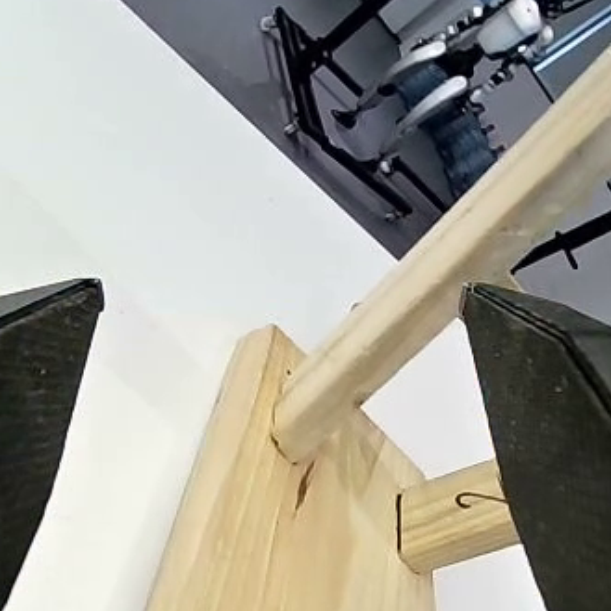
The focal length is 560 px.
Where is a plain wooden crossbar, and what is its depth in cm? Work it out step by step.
Location: (528, 173)
Edge pixels: (466, 195), (525, 252)
Span in the image = √((525 − 466)² + (252 − 195)²) = 82 px
Physical span ≈ 2.9 cm
Depth = focal length × physical span / span in the image = 560 × 2.9 / 82 = 19.8 cm
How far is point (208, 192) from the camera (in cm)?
35.9
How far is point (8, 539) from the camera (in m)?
0.073
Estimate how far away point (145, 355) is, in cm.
25.3
